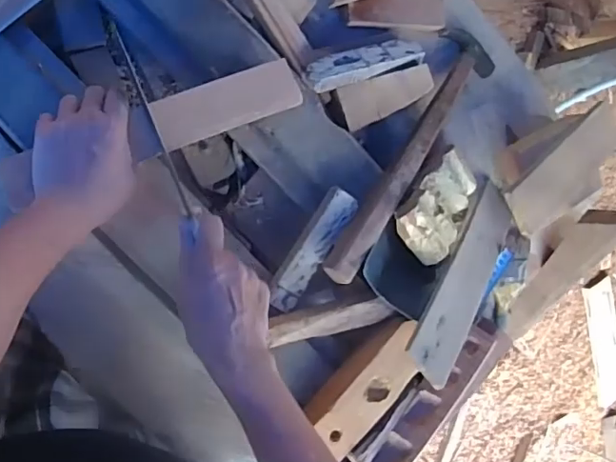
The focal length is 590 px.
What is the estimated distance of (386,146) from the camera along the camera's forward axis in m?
0.698

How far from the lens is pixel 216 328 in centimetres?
45.6

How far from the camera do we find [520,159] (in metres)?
0.719

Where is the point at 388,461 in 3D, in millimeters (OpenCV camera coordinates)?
(104, 275, 666)

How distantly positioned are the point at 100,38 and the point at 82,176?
0.212 metres

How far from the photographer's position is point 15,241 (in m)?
0.348

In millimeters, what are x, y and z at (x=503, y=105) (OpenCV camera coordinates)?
(275, -168, 769)

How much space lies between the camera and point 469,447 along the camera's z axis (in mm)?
1581

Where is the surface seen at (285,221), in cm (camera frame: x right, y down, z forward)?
(-2.6, -1.1, 67.9)

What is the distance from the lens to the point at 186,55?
0.592 meters

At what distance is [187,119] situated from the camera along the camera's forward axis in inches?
19.60

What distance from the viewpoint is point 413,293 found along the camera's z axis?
66.5 centimetres

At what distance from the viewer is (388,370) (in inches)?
25.62
